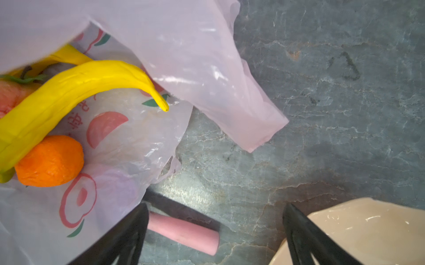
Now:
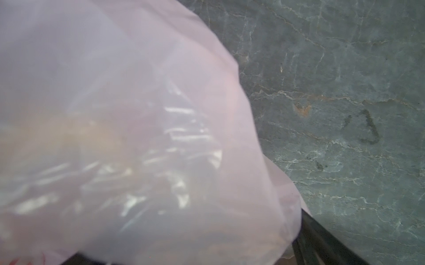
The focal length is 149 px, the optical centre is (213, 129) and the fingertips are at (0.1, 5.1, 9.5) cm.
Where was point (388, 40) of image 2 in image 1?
out of view
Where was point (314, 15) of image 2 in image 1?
out of view
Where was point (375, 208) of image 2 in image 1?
[365, 137]
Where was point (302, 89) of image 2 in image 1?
[291, 38]
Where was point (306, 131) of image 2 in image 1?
[298, 72]
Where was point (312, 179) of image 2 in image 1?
[308, 113]
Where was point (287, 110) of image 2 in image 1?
[282, 56]
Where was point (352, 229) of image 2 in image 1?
[348, 157]
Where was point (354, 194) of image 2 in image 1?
[345, 124]
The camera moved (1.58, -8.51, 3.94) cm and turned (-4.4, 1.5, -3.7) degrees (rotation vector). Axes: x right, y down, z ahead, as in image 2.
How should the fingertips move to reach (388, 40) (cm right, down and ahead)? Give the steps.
Match in image 1: out of view, so can't triangulate
Depth by eye ≈ 15.6 cm
Right of the camera ≈ 18.4 cm
Down from the camera ≈ -8.7 cm
From the fingertips = (right, down, depth) - fingertips = (18.4, -8.7, 15.6) - (0.1, 5.1, 9.5) = (18.3, -13.8, 6.1) cm
Between the fingers? no
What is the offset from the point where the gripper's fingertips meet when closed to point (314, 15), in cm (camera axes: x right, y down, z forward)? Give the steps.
Match in image 1: out of view, so can't triangulate
Depth by eye ≈ 14.8 cm
Right of the camera ≈ 10.1 cm
Down from the camera ≈ -10.6 cm
From the fingertips = (right, down, depth) - fingertips = (10.1, -10.6, 14.8) - (0.1, 5.1, 9.5) = (10.0, -15.7, 5.3) cm
Between the fingers? no
